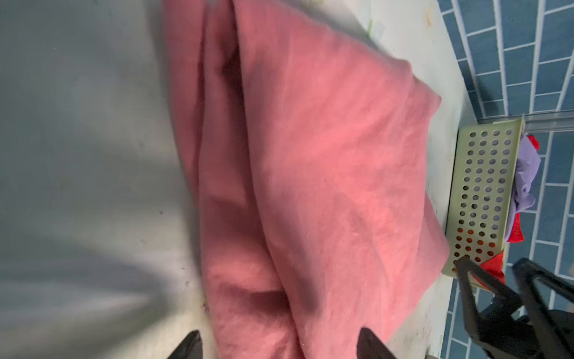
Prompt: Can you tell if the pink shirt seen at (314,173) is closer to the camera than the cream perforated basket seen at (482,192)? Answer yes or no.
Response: yes

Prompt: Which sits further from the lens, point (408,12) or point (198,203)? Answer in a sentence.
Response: Looking at point (198,203) and point (408,12), the one further back is point (408,12).

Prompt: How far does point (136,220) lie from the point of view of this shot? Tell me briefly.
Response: The camera sees point (136,220) at a depth of 8.8 cm.

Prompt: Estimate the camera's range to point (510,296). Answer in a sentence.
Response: From the viewpoint of this photo, point (510,296) is 23.4 cm away.

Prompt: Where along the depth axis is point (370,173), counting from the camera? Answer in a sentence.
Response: The estimated depth of point (370,173) from the camera is 15.0 cm.

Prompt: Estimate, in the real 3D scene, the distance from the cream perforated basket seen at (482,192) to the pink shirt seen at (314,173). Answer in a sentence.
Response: The actual distance between the cream perforated basket seen at (482,192) and the pink shirt seen at (314,173) is close to 45.0 cm.

